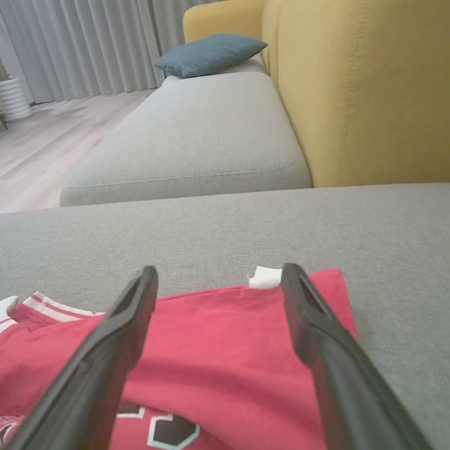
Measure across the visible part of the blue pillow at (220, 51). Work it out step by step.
Physical size ~ 52.3 cm
Edges: (162, 70), (258, 40)
Size in the image = sqrt((258 - 162)**2 + (70 - 40)**2) = 101 px
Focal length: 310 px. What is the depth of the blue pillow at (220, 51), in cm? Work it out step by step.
Distance = focal length * physical size / size in the image = 310 * 52.3 / 101 = 160.5 cm
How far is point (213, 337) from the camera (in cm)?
22.1
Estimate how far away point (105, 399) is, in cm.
6.8
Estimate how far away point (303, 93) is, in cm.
73.3
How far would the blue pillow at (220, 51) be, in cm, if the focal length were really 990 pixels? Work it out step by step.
Distance = focal length * physical size / size in the image = 990 * 52.3 / 101 = 512.6 cm
